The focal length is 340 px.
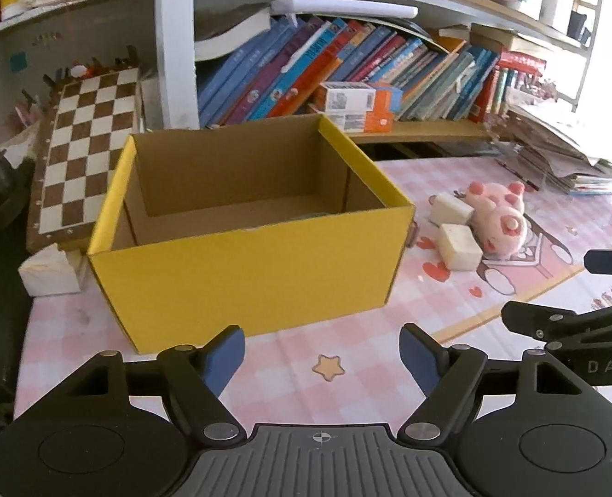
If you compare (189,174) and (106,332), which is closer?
(106,332)

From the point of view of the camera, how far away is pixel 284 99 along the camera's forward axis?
1.788ft

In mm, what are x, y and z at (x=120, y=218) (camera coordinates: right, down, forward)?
(-167, -27, 277)

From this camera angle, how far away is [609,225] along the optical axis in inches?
19.42

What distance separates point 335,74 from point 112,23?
1.571ft

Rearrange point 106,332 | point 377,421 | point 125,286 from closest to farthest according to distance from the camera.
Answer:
1. point 125,286
2. point 377,421
3. point 106,332

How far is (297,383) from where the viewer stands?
264 millimetres

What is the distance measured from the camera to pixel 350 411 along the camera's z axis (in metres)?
0.247

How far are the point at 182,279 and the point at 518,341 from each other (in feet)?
1.049

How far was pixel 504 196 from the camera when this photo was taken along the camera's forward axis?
0.387 m

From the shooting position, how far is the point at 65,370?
9.65 inches

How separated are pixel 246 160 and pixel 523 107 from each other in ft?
1.869

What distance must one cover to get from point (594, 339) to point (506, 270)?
0.306m

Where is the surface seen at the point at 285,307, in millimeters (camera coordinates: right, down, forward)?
(-17, 49, 284)

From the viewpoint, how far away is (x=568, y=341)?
0.112 meters

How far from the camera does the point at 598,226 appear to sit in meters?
0.483

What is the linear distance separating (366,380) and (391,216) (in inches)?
5.34

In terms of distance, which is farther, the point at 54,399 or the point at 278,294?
the point at 278,294

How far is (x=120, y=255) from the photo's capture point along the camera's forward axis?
20.1 centimetres

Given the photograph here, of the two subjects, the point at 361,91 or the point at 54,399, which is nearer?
the point at 54,399

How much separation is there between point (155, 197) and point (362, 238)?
0.283 metres

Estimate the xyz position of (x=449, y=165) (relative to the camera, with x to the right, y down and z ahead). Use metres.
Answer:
(0.270, -0.158, 0.595)

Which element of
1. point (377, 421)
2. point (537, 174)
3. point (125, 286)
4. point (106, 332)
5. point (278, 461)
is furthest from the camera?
point (537, 174)
